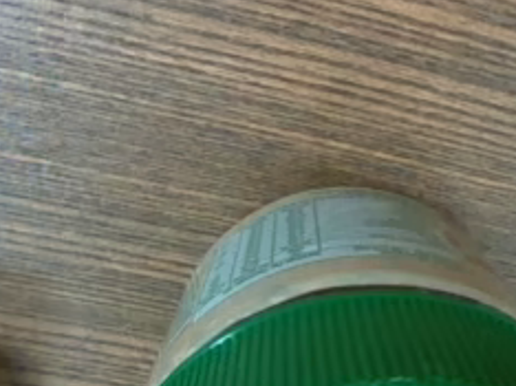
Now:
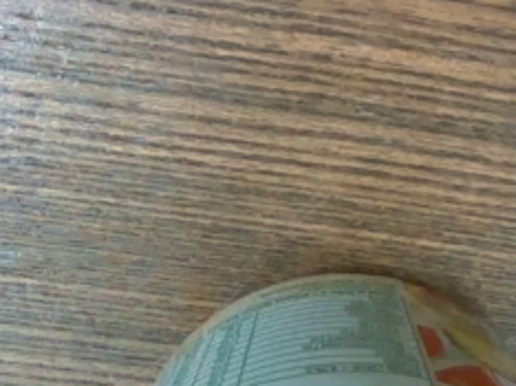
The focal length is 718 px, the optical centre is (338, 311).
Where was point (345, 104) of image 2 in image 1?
[323, 32]
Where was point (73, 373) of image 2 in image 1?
[76, 247]
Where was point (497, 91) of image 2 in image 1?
[446, 32]
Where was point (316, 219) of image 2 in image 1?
[292, 127]
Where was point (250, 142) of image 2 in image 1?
[243, 57]
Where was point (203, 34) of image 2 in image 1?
out of view
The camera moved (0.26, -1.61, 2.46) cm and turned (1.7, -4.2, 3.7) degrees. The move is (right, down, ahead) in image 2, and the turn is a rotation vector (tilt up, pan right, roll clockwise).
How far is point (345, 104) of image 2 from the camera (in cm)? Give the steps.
In image 1: (323, 32)
Lens distortion: small
Corrected for the turn = (323, 32) rotated by (-1.7, 4.2, -3.7) degrees = (358, 56)
Parallax in y = 56 - 104 = -48 px
Pixels from centre = 56 - 311 = -255 px
Depth = (focal length * move down - pixels from centre * move ahead) / parallax = (718 * (-1.61) - (-255) * 2.46) / (-48) = (-1155.98 - (-627.3)) / (-48) = -528.68 / (-48) = 11.0 cm
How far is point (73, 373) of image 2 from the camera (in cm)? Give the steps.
In image 1: (76, 247)
Lens distortion: small
Corrected for the turn = (76, 247) rotated by (-1.7, 4.2, -3.7) degrees = (132, 285)
Parallax in y = 285 - 373 = -88 px
Pixels from centre = 285 - 311 = -26 px
Depth = (focal length * move down - pixels from centre * move ahead) / parallax = (718 * (-1.61) - (-26) * 2.46) / (-88) = (-1155.98 - (-63.96)) / (-88) = -1092.02 / (-88) = 12.4 cm
